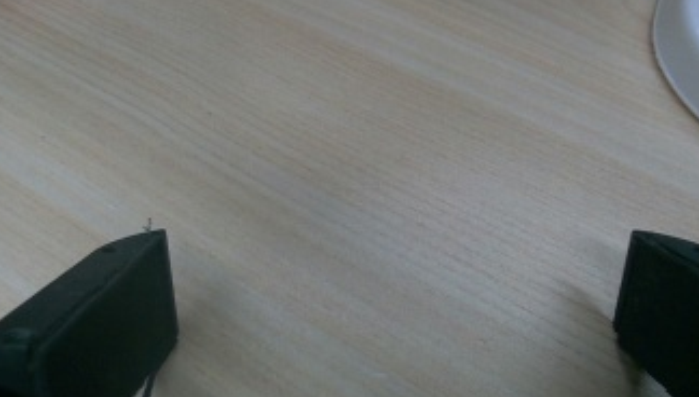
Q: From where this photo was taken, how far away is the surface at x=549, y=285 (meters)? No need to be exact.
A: 0.10 m
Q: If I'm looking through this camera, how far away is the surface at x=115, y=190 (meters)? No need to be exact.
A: 0.11 m
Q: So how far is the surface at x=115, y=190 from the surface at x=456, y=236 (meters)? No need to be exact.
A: 0.08 m
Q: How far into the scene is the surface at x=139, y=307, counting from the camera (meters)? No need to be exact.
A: 0.07 m
